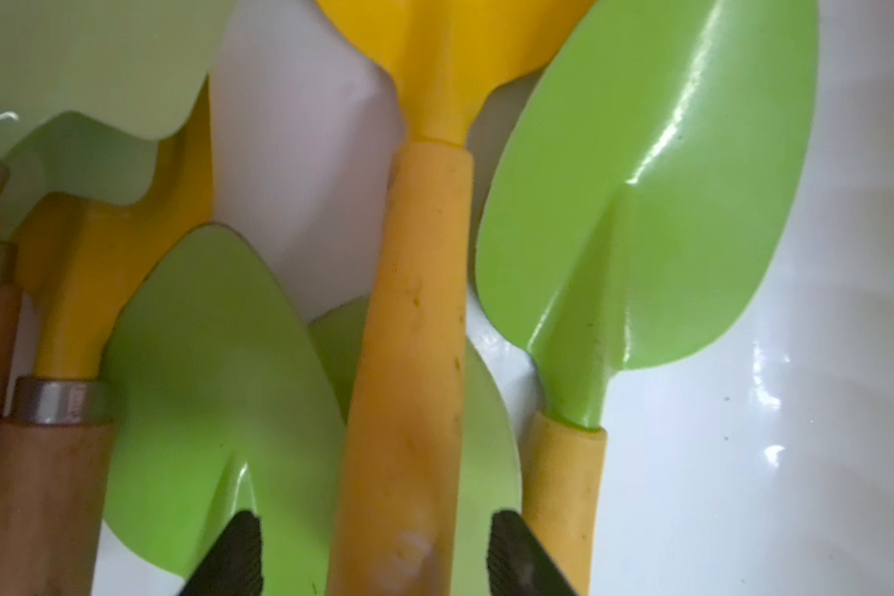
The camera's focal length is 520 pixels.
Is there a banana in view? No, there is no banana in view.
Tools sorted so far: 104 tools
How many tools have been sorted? 104 tools
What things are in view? Green and yellow hand tools, gripper tips
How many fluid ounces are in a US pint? There are 16 US fluid ounces in a US pint.
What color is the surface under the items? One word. White
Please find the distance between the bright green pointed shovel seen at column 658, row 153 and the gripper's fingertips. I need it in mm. 91
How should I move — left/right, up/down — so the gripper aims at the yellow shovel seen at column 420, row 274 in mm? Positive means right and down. 9, -40
